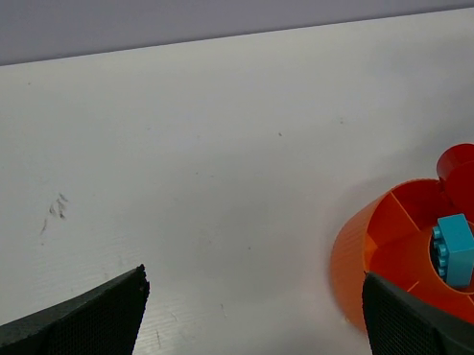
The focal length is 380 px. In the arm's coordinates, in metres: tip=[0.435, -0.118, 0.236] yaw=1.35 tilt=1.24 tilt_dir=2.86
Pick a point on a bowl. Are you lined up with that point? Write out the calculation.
Bowl: at (350, 254)
Going straight down, the gripper lands at: (219, 331)
Gap right in the picture ~ 0.109 m
Gap up in the picture ~ 0.063 m
Picture right, in the arm's axes = (cos(yaw), sin(yaw)) = (cos(1.35), sin(1.35)) = (0.219, 0.976)
Picture up, in the arm's axes = (-sin(yaw), cos(yaw)) = (-0.976, 0.219)
Move = gap right * picture right + gap up * picture up = 0.109 * (0.219, 0.976) + 0.063 * (-0.976, 0.219) = (-0.038, 0.120) m
New position = tip + move = (0.435, -0.118) + (-0.038, 0.120) = (0.397, 0.002) m
Distance to move = sqrt((-0.038)**2 + 0.120**2) = 0.126 m
Lined up (within 0.02 m)? 0.126 >= 0.02, so no
